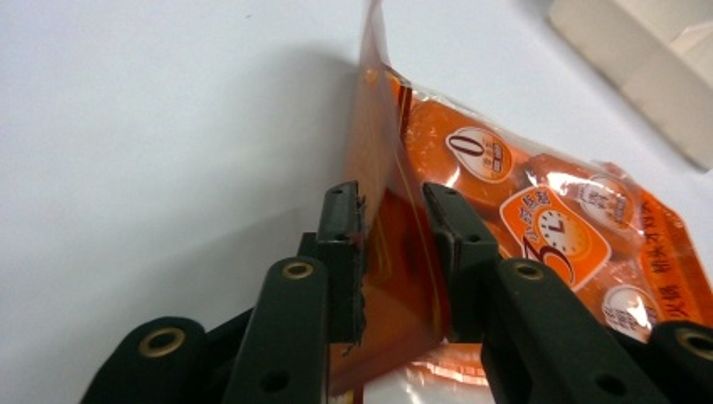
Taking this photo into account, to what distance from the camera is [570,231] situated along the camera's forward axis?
18.4cm

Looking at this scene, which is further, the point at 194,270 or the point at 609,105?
the point at 609,105

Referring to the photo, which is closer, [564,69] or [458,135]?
[458,135]

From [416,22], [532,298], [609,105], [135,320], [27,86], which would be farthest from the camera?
[609,105]

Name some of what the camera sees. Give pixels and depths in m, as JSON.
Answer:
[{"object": "orange packet", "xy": [537, 228], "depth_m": 0.178}]

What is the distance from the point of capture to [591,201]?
0.199 m

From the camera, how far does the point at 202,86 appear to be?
0.182 metres

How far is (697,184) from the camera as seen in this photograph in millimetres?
305

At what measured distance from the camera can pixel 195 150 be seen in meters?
0.163

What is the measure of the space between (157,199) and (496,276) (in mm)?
132

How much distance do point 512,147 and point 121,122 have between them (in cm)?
19.1

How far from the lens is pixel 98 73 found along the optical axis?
166 mm

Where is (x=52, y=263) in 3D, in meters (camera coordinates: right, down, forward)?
(-0.103, 0.021, 0.123)

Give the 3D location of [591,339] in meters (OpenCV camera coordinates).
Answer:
(0.036, 0.021, 0.055)

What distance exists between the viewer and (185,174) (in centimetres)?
15.5

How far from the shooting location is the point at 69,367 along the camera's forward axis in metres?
0.111

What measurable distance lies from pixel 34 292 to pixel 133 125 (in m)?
0.075

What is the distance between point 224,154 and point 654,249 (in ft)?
0.755
